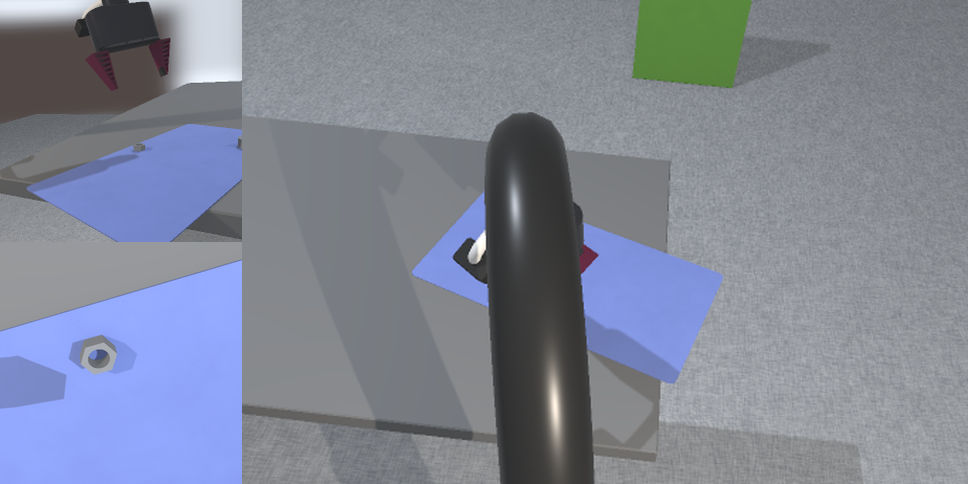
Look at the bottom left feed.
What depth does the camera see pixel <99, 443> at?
I'd estimate 29.6 centimetres.

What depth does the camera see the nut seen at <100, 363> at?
I'd estimate 25.7 centimetres.

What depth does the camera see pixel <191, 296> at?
I'd estimate 24.9 centimetres.

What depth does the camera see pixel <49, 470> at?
I'd estimate 30.1 centimetres.

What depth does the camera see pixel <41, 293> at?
I'd estimate 23.7 centimetres.

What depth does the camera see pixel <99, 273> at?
I'd estimate 23.6 centimetres.

